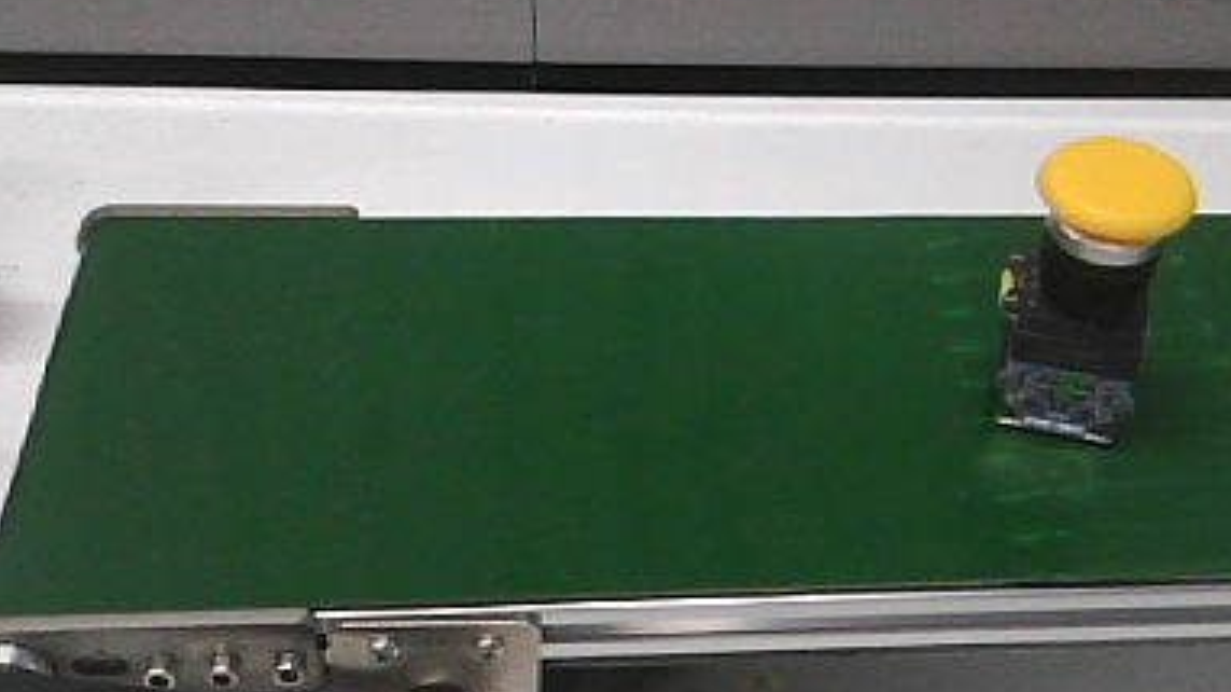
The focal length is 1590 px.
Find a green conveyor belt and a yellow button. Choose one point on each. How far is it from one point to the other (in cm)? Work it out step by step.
Green conveyor belt: at (302, 412), depth ≈ 41.7 cm
Yellow button: at (1119, 192), depth ≈ 39.8 cm
Difference in the image plane ≈ 21.6 cm
Depth difference = 41.7 - 39.8 = 1.9 cm
Total distance = sqrt(difference in the image plane^2 + depth difference^2) = sqrt(21.6^2 + 1.9^2) = 21.7 cm
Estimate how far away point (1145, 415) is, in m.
0.44
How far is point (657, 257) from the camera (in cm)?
47.4
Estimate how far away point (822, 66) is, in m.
0.67
